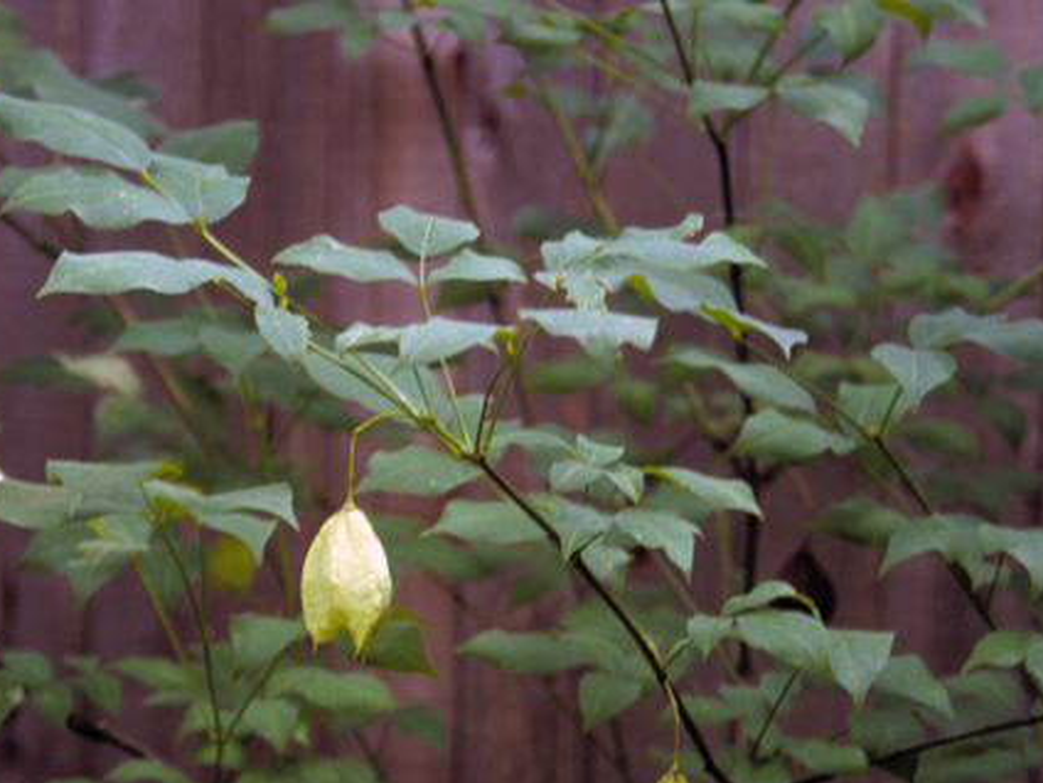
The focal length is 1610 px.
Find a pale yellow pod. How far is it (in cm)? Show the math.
Position in the image: (345, 582)
Endpoints: (348, 503), (357, 653)
Size in pixels = sqrt((357 - 348)^2 + (653 - 503)^2) = 150 px
Actual size ≈ 4.8 cm
Depth = focal length * actual size / size in pixels = 1610 * 4.8 / 150 = 51.5 cm
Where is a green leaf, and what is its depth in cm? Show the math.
Position in the image: (143, 274)
Endpoints: (52, 272), (269, 291)
Size in pixels = sqrt((269 - 52)^2 + (291 - 272)^2) = 218 px
Actual size ≈ 6.8 cm
Depth = focal length * actual size / size in pixels = 1610 * 6.8 / 218 = 50.2 cm
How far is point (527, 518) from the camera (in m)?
0.57
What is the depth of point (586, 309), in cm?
49.9
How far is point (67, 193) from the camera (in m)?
0.53
